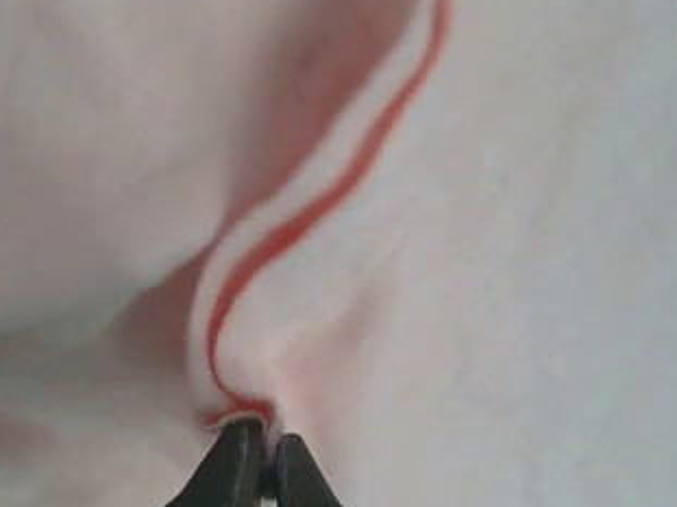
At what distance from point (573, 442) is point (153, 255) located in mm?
130

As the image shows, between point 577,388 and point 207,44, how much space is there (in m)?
0.129

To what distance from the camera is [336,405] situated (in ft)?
0.592

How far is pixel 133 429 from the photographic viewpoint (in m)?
0.161

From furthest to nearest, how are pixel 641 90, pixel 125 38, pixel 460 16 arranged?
pixel 641 90, pixel 460 16, pixel 125 38

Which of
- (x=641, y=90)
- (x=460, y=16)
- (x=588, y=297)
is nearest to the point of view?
(x=460, y=16)

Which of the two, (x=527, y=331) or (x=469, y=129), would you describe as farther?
(x=527, y=331)

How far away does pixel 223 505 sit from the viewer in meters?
0.102

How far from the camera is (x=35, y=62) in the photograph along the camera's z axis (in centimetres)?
12.3

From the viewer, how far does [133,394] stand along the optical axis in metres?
0.157

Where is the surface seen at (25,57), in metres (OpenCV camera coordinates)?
(-0.045, -0.028, 0.122)

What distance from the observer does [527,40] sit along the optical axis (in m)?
0.158

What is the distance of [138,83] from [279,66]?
23 millimetres

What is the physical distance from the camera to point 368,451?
192 millimetres

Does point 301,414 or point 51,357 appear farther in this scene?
point 301,414

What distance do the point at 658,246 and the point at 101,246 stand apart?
4.95 inches

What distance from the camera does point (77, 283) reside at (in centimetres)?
14.2

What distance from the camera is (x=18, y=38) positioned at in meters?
0.120

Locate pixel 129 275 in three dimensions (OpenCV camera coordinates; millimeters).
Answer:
(-36, 4, 145)

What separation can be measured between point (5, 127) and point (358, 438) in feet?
0.336

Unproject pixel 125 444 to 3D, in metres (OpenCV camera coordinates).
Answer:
(-0.042, 0.037, 0.161)
